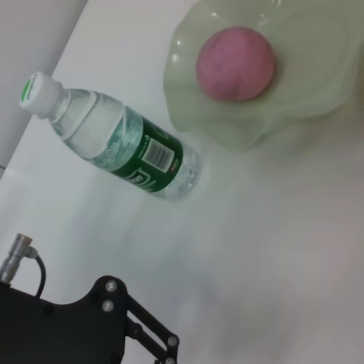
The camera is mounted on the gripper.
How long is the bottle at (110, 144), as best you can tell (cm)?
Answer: 18.0 centimeters.
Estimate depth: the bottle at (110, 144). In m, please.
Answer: 0.381 meters.
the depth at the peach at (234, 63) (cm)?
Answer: 38.5 centimeters.
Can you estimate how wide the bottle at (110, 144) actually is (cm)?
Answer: 5.7 centimeters.
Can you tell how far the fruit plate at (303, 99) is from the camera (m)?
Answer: 0.381 meters.
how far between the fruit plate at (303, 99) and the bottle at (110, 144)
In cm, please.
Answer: 16.4 centimeters.
